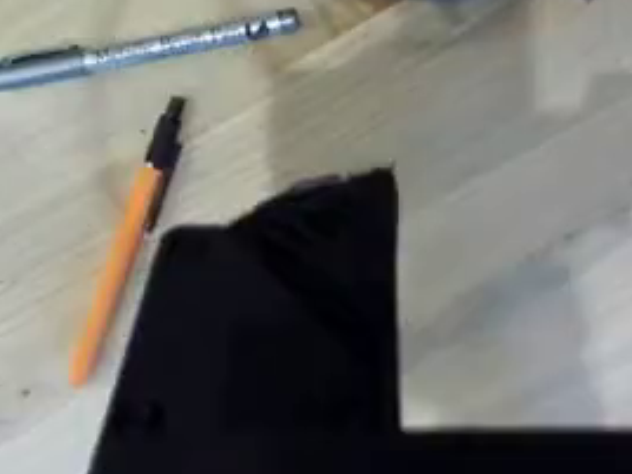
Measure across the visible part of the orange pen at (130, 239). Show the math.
Physical span ≈ 14.6 cm
Edges: (76, 386), (183, 99)
Span in pixels = √((183 - 76)² + (386 - 99)²) = 306 px
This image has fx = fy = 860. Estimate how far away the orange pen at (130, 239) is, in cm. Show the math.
Depth = focal length · physical span / span in pixels = 860 · 14.6 / 306 = 41.0 cm
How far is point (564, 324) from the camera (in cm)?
42.4
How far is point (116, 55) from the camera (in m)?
0.39
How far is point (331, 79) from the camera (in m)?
0.40
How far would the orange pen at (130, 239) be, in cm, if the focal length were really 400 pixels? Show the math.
Depth = focal length · physical span / span in pixels = 400 · 14.6 / 306 = 19.1 cm
